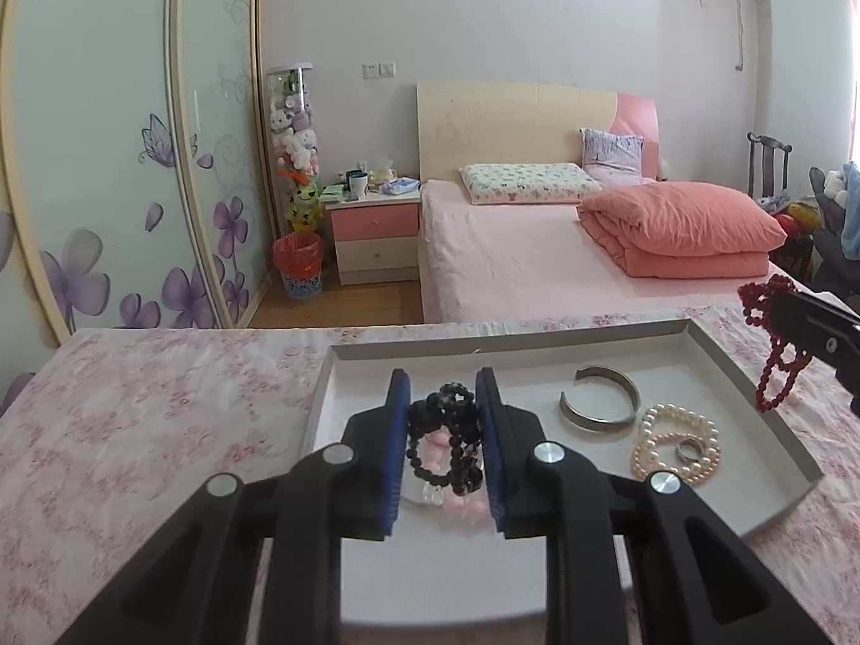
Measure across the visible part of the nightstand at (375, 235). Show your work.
True span ≈ 45.4 cm
Edges: (372, 194), (379, 281)
Span in the image = √((379 - 372)² + (281 - 194)²) = 87 px
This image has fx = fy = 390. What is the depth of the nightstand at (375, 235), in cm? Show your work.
Depth = focal length · true span / span in the image = 390 · 45.4 / 87 = 203.5 cm
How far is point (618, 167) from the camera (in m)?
1.95
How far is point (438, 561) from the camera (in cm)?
16.8
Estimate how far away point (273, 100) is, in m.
1.68
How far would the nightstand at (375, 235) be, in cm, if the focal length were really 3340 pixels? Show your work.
Depth = focal length · true span / span in the image = 3340 · 45.4 / 87 = 1742.9 cm
